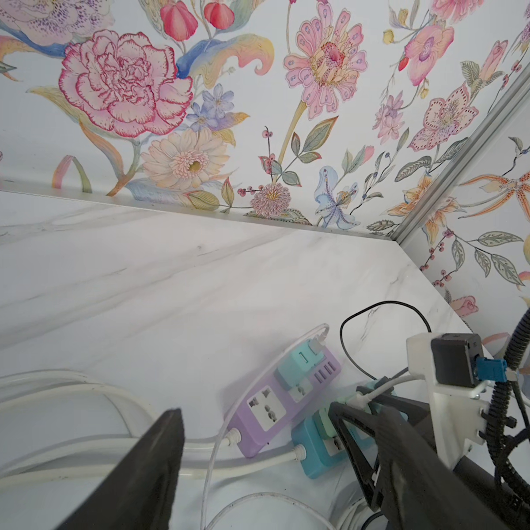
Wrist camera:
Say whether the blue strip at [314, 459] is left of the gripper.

Nope.

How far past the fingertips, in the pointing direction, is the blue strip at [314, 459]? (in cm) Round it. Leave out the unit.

12

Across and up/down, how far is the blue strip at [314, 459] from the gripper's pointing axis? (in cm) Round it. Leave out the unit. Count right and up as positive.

(3, -21)

